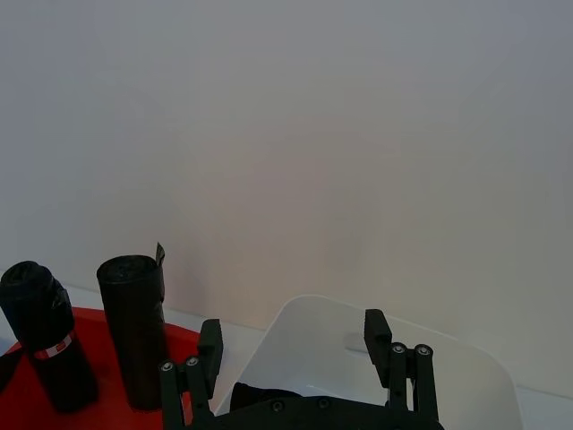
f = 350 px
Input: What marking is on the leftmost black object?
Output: A red and white band
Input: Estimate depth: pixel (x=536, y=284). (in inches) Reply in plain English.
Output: The estimated depth of pixel (x=536, y=284) from the camera is 12.9 inches.
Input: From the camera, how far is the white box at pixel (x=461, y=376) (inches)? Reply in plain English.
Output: The camera sees the white box at pixel (x=461, y=376) at a depth of 12.1 inches.
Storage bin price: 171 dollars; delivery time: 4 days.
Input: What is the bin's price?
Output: 171 dollars
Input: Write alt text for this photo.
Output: A black gripper reaches over a white bin beside a red container holding dark cylindrical items.
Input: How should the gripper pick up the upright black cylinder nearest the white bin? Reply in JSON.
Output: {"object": "black cylinder", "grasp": "around the sides", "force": "gentle", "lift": "straight up"}
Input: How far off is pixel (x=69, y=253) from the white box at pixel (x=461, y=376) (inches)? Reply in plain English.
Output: The Euclidean distance from the white box at pixel (x=461, y=376) to pixel (x=69, y=253) measures 18.5 inches.
